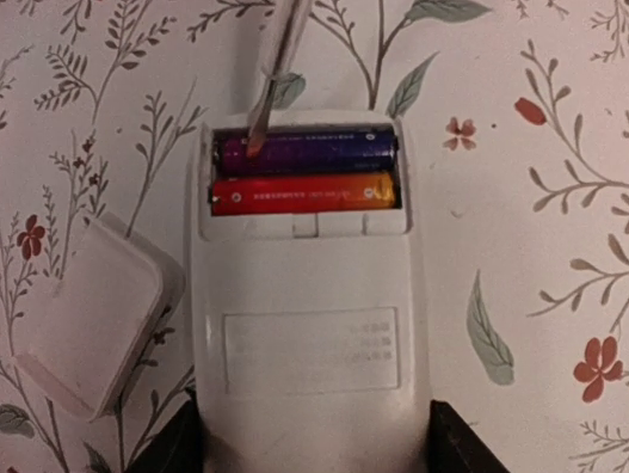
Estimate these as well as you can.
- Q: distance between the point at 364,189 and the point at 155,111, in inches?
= 2.9
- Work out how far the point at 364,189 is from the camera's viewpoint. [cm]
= 9.3
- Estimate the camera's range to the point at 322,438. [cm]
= 8.1
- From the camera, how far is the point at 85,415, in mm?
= 96
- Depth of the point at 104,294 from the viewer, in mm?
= 108
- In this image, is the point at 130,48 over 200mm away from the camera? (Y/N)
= N
